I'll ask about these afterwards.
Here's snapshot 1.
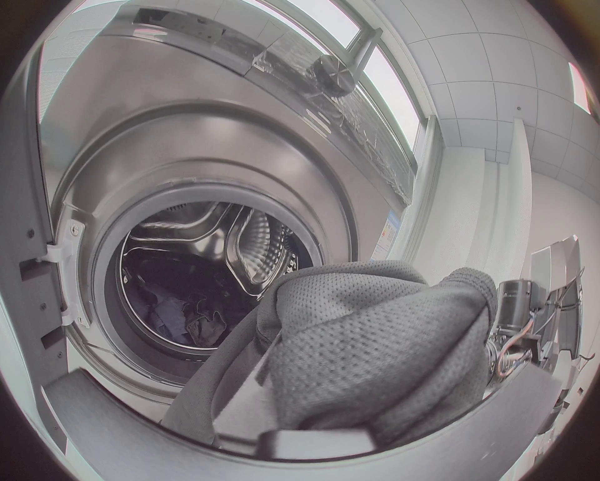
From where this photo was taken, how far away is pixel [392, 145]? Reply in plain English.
Judging by eye, pixel [392, 145] is 0.242 m from the camera.
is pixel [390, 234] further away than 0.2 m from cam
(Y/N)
Y
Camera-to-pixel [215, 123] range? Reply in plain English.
Measured from the camera, pixel [215, 123] is 0.118 m away.
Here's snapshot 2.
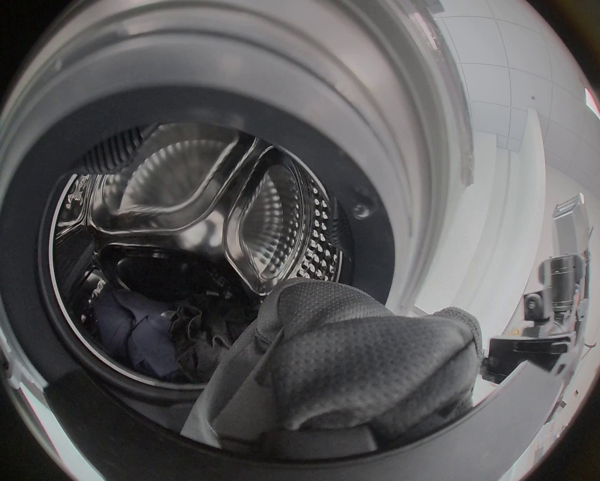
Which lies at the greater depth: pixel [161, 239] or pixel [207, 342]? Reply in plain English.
Depth comparison of pixel [161, 239] and pixel [207, 342]: the farther is pixel [161, 239].
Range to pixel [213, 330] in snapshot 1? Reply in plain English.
Pixel [213, 330] in snapshot 1 is at a depth of 0.279 m.
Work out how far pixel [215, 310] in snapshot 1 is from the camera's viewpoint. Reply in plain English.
The estimated depth of pixel [215, 310] in snapshot 1 from the camera is 0.289 m.
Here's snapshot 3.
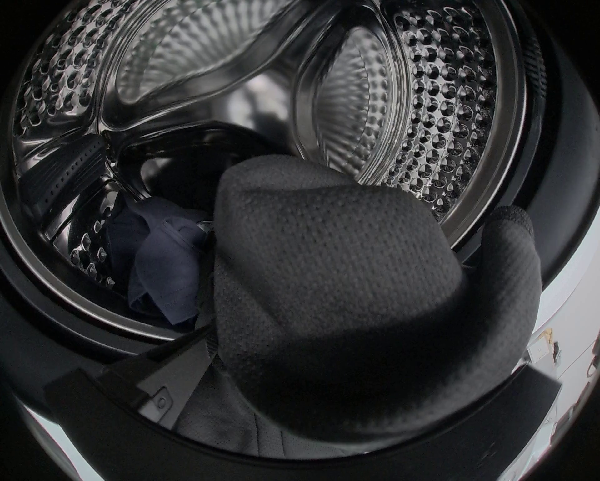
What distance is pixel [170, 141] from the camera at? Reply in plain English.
Looking through the camera, pixel [170, 141] is about 0.158 m away.
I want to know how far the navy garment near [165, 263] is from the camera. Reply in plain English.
The distance between the lens and the navy garment near [165, 263] is 0.094 m.
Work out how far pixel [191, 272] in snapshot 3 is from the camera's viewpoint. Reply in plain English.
Pixel [191, 272] in snapshot 3 has a depth from the camera of 0.099 m.
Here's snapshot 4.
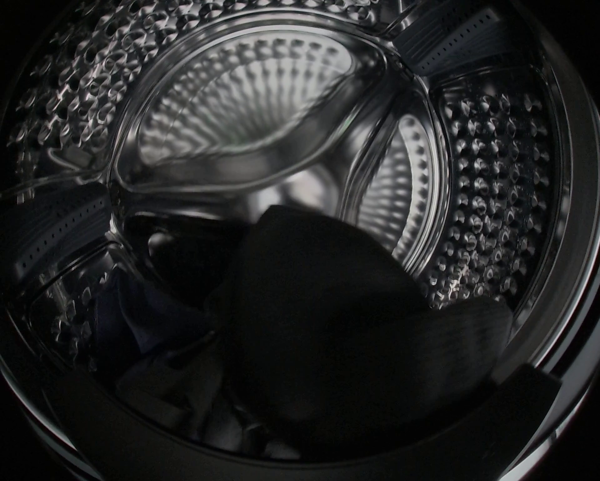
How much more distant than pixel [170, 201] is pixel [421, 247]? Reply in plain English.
Along the optical axis, pixel [421, 247] is offset behind pixel [170, 201] by 0.097 m.
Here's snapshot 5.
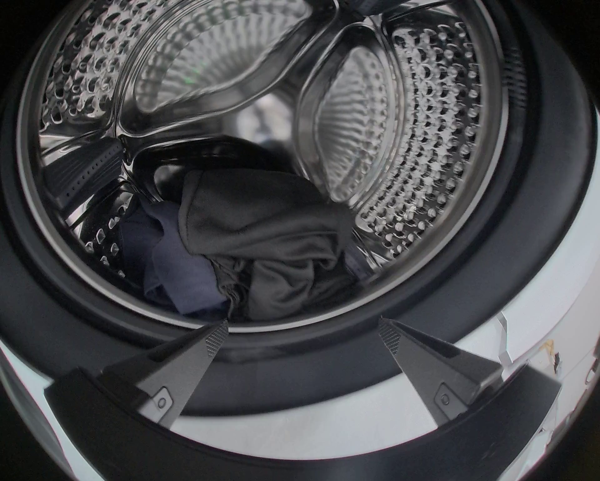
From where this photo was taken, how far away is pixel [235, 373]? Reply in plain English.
The camera sees pixel [235, 373] at a depth of 0.099 m.
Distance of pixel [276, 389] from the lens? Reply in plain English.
Pixel [276, 389] lies at roughly 0.098 m from the camera.
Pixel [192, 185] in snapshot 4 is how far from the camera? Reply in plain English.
Looking through the camera, pixel [192, 185] in snapshot 4 is about 0.148 m away.
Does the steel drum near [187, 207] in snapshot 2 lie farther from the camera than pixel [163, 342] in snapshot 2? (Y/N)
Y
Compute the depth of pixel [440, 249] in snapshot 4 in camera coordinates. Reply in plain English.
The image puts pixel [440, 249] in snapshot 4 at a depth of 0.226 m.
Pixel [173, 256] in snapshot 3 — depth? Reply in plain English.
Measured from the camera, pixel [173, 256] in snapshot 3 is 0.097 m away.
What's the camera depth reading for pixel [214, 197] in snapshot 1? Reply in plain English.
Relative to the camera, pixel [214, 197] in snapshot 1 sits at a depth of 0.139 m.
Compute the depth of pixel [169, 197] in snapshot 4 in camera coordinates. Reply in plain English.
The distance from the camera to pixel [169, 197] in snapshot 4 comes out to 0.150 m.
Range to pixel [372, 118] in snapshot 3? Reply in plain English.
Along the camera's viewing axis, pixel [372, 118] in snapshot 3 is 0.232 m out.
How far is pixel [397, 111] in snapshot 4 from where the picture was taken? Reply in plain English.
From where the picture was taken, pixel [397, 111] in snapshot 4 is about 0.155 m away.
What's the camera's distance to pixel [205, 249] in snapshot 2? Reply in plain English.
Looking through the camera, pixel [205, 249] in snapshot 2 is about 0.281 m away.
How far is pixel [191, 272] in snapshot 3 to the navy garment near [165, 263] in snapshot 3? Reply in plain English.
Measured point to point, pixel [191, 272] in snapshot 3 and the navy garment near [165, 263] in snapshot 3 are 0.021 m apart.
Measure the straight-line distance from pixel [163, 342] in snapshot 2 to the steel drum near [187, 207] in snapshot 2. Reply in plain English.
The actual distance between pixel [163, 342] in snapshot 2 and the steel drum near [187, 207] in snapshot 2 is close to 0.217 m.
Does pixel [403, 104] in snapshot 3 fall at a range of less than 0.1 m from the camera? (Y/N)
N
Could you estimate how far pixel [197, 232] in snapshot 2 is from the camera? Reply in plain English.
Along the camera's viewing axis, pixel [197, 232] in snapshot 2 is 0.269 m out.
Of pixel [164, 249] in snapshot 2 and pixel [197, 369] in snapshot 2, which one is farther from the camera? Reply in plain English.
Between pixel [164, 249] in snapshot 2 and pixel [197, 369] in snapshot 2, the one that lies farther from the camera is pixel [164, 249] in snapshot 2.
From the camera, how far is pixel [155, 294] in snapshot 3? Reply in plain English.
The estimated depth of pixel [155, 294] in snapshot 3 from the camera is 0.086 m.
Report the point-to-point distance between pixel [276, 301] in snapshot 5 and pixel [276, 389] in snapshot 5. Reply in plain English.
From pixel [276, 301] in snapshot 5 to pixel [276, 389] in snapshot 5 it is 0.073 m.
